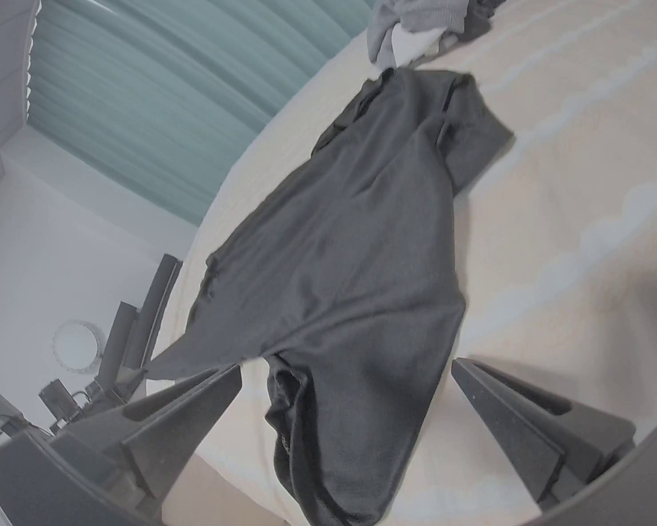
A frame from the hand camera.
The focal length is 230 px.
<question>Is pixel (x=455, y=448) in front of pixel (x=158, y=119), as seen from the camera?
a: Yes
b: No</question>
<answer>a</answer>
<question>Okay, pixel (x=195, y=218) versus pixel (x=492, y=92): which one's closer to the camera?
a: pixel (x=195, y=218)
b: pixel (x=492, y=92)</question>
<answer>b</answer>
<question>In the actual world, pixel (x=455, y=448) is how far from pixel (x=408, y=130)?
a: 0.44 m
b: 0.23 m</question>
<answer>b</answer>
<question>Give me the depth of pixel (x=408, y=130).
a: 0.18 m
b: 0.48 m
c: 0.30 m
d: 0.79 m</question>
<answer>a</answer>
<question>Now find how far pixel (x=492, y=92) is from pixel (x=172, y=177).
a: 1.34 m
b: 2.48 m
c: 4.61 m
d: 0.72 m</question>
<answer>b</answer>
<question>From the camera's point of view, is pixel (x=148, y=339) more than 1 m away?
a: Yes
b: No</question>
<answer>a</answer>
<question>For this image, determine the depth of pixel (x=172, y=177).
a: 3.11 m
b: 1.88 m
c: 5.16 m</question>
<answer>b</answer>
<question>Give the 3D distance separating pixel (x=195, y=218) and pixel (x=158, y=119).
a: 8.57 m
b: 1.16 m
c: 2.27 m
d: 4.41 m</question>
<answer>b</answer>
